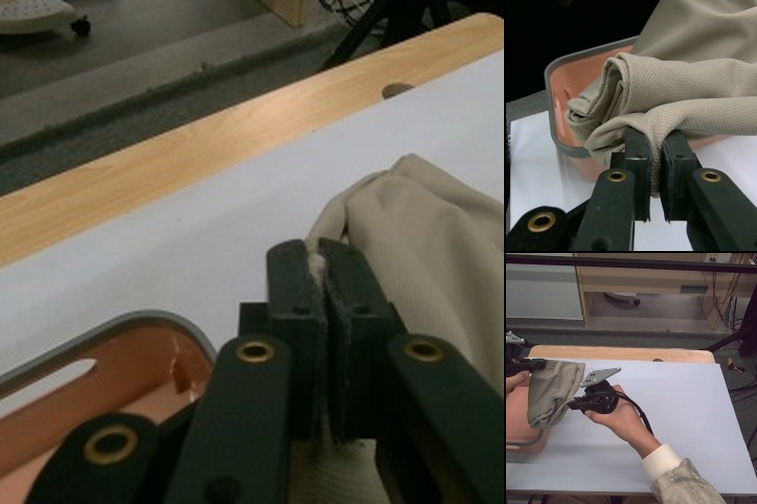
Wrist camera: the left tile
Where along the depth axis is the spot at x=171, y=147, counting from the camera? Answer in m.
0.471 metres
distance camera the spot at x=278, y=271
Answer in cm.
9.7 centimetres
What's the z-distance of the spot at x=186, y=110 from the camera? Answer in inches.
56.2 inches
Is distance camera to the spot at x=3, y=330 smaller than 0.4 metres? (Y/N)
Y
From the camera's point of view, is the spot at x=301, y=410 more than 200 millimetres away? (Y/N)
N
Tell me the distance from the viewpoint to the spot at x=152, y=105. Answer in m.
1.432 metres
